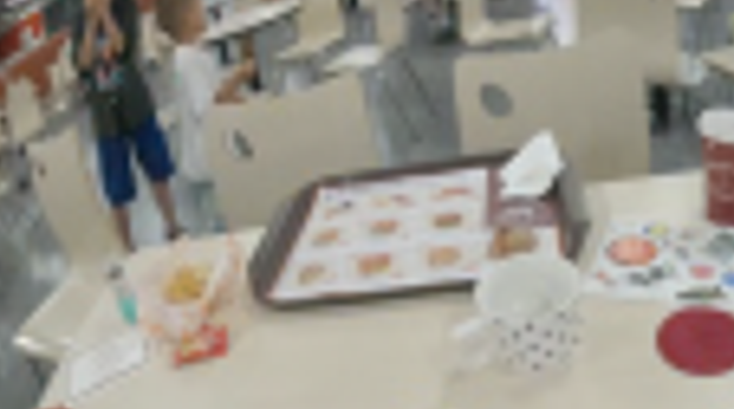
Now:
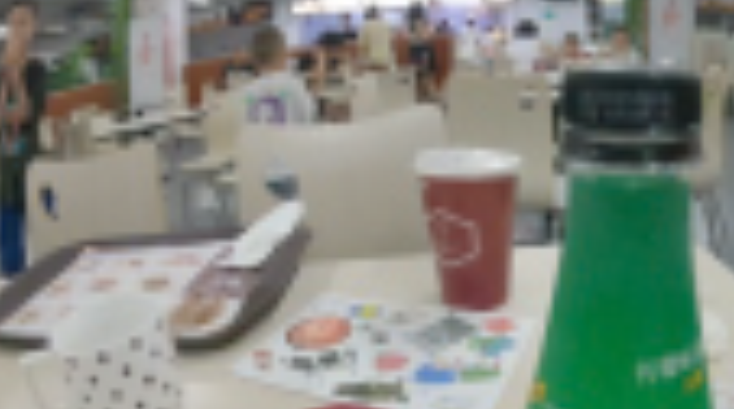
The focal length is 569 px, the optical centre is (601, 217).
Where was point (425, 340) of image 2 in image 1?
[714, 252]
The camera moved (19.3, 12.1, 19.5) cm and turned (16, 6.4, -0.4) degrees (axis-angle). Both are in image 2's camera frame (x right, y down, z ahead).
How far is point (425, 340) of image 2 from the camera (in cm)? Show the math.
In image 1: (714, 252)
Lens distortion: too large to triangulate
Estimated depth ≈ 41.5 cm
